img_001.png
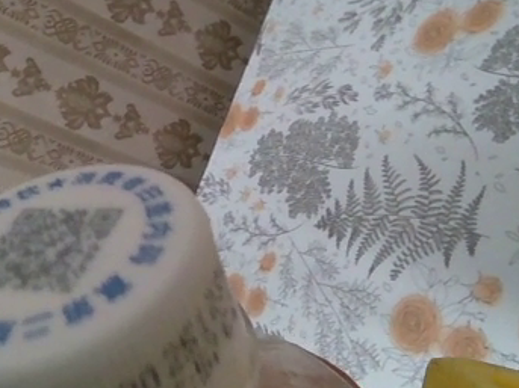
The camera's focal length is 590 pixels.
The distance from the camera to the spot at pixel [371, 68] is 22 inches.
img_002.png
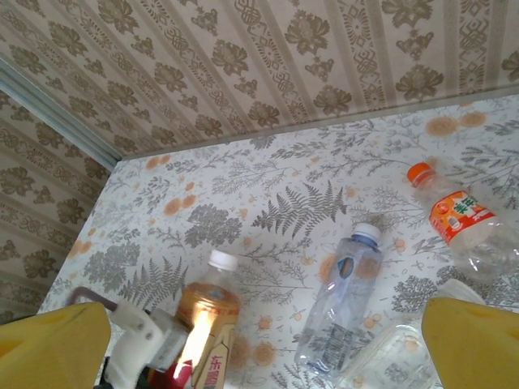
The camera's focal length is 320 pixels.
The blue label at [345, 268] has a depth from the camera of 15 inches.
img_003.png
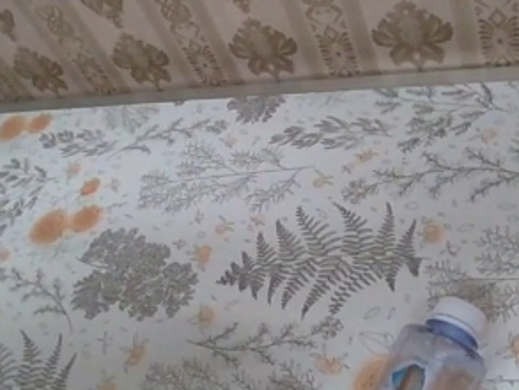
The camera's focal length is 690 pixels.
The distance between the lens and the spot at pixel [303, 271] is 21 inches.
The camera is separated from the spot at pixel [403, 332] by 17 inches.
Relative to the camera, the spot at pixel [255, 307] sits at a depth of 20 inches.
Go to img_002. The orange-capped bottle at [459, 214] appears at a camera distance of 13 inches.
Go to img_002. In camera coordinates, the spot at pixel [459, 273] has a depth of 14 inches.
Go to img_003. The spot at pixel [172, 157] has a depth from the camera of 26 inches.
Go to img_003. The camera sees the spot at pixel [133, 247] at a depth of 24 inches.
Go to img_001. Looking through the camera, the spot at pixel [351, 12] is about 24 inches away.
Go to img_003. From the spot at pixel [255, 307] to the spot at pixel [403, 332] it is 5 inches.
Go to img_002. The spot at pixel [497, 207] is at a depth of 15 inches.
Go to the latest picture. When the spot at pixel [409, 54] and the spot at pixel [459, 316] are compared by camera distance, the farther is the spot at pixel [409, 54].
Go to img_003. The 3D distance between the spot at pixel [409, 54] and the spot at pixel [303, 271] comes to 9 inches.
